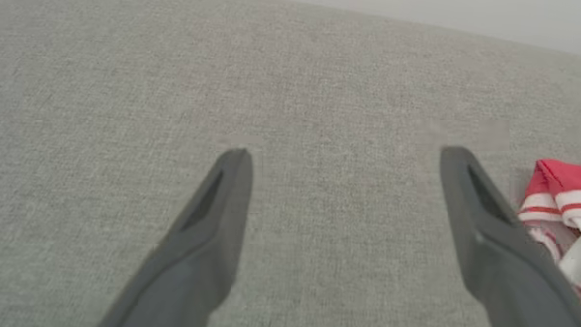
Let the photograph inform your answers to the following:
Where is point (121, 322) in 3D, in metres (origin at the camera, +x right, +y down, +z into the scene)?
(-0.023, 0.022, 0.071)

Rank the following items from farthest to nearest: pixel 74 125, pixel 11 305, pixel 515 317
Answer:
pixel 74 125 → pixel 11 305 → pixel 515 317

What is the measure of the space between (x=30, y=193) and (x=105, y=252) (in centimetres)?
5.2

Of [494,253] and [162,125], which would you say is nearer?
[494,253]

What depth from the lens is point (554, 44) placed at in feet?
1.936

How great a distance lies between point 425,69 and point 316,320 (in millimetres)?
206

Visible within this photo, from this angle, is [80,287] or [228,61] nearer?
[80,287]

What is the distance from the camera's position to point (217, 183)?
9.7cm

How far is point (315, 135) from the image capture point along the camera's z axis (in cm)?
26.2

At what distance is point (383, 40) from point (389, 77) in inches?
2.48

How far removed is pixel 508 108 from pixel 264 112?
6.34 inches

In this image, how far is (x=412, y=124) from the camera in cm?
27.6

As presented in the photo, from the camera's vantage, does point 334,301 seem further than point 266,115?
No

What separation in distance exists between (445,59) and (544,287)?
30.5cm

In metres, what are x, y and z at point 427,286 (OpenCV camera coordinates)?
(0.059, 0.053, 0.202)

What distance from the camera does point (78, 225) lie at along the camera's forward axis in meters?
0.217

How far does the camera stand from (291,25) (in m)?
0.361

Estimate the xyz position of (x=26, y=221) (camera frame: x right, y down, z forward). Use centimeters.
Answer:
(-11.2, 2.4, 21.9)

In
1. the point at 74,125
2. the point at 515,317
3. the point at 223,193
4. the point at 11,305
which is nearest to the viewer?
the point at 515,317

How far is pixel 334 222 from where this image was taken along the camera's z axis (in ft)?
0.728

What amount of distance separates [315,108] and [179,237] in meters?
0.204

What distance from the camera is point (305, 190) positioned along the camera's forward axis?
23.4 cm

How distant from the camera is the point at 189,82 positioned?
292 millimetres
